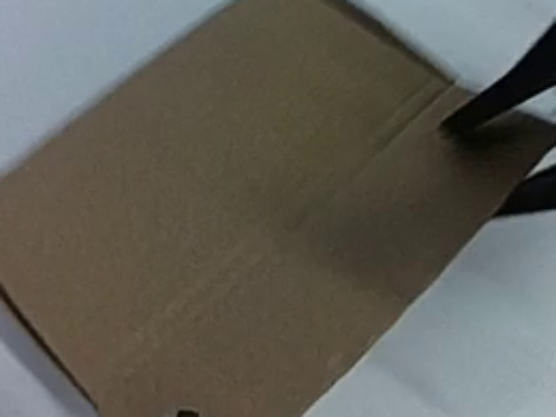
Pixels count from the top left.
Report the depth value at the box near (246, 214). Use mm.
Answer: 258 millimetres
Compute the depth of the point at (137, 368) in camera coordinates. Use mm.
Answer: 237 millimetres
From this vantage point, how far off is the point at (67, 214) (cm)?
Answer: 26.2 centimetres
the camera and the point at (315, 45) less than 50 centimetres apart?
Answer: Yes
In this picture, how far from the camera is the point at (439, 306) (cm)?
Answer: 29.3 centimetres
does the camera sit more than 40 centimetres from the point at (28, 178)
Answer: No
